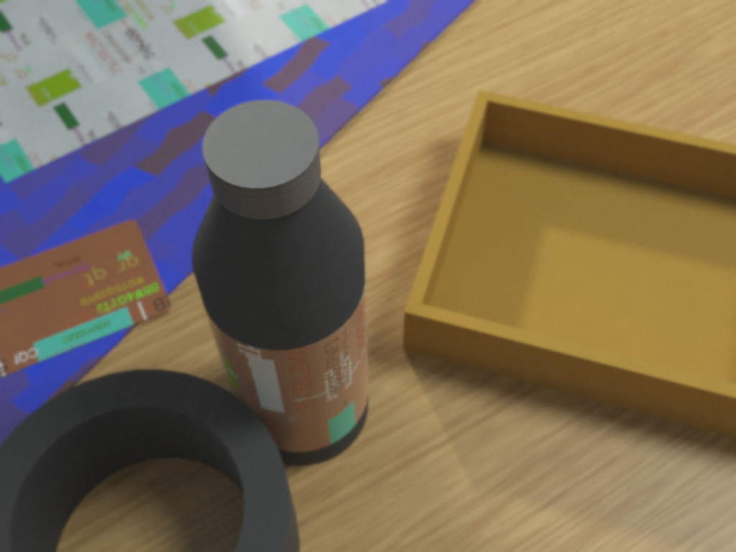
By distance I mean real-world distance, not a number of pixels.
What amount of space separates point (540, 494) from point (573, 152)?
16.6 cm

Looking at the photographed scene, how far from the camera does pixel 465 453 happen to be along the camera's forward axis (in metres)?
0.356

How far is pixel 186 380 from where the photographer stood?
1.055 feet

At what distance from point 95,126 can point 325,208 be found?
0.238 m

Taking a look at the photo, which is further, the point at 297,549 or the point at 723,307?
the point at 723,307

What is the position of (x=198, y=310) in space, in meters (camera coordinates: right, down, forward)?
(-0.074, 0.015, 0.393)

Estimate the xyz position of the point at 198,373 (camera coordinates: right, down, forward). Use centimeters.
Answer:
(-7.0, 4.0, 37.7)

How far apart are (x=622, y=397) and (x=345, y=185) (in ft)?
0.525

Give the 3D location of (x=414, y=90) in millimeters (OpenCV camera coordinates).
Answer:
(24, -95, 463)

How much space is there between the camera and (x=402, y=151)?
441 mm

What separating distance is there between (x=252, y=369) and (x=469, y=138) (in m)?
0.168

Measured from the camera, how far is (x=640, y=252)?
15.89 inches

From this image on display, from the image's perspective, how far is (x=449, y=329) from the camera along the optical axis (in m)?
0.356

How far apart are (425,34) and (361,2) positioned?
0.042 metres

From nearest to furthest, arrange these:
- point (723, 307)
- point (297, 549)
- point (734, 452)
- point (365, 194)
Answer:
point (297, 549)
point (734, 452)
point (723, 307)
point (365, 194)

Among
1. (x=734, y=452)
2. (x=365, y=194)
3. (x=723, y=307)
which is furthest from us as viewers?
(x=365, y=194)

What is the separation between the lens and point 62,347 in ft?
1.249

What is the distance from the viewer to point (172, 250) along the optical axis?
0.408 m

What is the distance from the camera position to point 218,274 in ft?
0.848

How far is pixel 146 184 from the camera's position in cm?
42.9

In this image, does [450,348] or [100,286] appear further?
[100,286]

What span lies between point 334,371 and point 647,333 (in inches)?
6.03
